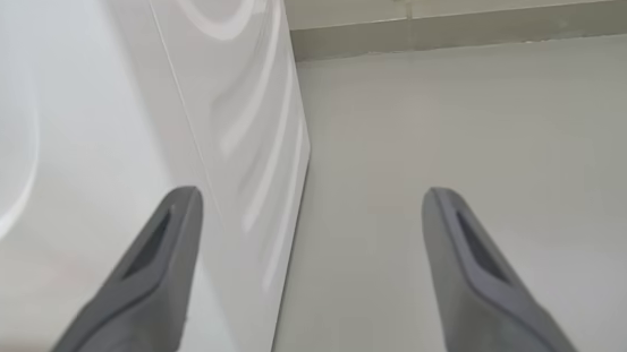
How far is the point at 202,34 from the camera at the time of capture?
460mm

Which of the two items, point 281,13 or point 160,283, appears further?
point 281,13

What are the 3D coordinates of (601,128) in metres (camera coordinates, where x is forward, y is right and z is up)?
(0.886, 0.451, 0.075)

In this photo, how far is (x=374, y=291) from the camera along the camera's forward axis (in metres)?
0.700

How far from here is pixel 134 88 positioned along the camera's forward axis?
35.1cm

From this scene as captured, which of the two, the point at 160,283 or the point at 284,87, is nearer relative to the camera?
the point at 160,283

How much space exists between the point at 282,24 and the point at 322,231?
0.299 m

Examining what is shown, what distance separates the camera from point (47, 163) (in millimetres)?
396

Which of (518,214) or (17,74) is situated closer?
(17,74)

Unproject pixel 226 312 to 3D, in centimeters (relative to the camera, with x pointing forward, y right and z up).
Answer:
(49.4, -7.9, -12.2)

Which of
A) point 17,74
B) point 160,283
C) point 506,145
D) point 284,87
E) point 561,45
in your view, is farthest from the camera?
point 561,45

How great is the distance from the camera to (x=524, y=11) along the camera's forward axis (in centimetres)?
110.8

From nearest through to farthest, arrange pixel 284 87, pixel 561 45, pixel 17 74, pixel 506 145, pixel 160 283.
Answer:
pixel 160 283 → pixel 17 74 → pixel 284 87 → pixel 506 145 → pixel 561 45

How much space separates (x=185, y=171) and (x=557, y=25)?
0.954 metres

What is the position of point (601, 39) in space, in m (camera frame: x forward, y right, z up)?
(1.115, 0.571, 0.273)

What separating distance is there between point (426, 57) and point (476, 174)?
403mm

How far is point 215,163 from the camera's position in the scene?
48.2 cm

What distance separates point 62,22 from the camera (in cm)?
32.4

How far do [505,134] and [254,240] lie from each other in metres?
0.517

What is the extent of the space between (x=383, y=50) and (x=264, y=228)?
68.5 cm

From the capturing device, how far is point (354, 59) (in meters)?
1.212

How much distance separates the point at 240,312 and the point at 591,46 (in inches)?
35.86

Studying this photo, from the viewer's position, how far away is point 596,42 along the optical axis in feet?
3.626
